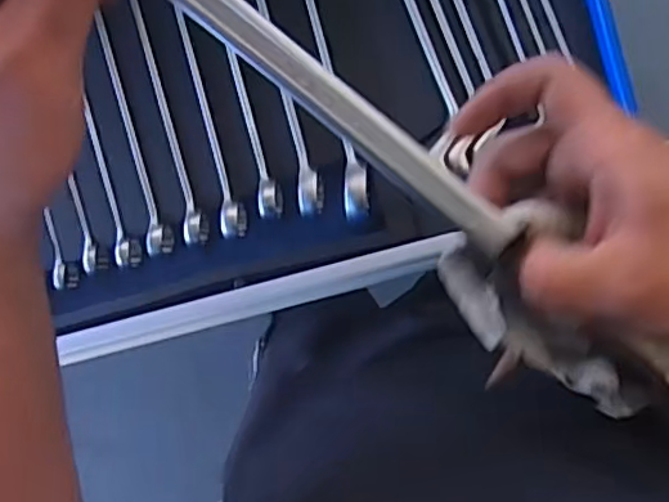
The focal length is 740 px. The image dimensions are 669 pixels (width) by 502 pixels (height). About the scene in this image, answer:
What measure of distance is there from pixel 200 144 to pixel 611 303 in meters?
0.336

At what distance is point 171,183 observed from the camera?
0.535 metres

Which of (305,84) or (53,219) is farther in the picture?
(53,219)

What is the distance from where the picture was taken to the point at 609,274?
27.1 cm

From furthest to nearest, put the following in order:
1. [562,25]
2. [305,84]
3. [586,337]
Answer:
[562,25] → [586,337] → [305,84]

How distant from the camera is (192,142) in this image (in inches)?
20.83

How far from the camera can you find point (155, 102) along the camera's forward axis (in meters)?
0.529

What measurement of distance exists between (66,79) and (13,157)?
0.095 feet

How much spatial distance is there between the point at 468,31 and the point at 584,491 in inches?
13.28

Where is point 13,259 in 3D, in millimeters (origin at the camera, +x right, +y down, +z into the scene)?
(-109, 3, 248)

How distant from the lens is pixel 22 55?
0.685 feet

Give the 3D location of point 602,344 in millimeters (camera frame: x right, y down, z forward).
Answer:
(104, 36, 292)

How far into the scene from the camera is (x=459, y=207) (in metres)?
0.280

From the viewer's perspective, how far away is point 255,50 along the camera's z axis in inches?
9.90

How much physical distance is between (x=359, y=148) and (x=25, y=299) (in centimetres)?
13.2

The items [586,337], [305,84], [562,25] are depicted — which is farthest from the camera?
[562,25]

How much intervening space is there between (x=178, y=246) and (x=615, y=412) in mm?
333

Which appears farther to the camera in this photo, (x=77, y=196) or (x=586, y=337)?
(x=77, y=196)

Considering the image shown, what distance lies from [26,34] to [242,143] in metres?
0.316

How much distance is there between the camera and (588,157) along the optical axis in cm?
28.7

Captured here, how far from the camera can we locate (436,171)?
10.85 inches

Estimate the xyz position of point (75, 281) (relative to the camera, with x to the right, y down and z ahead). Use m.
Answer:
(-0.199, 0.023, 0.560)
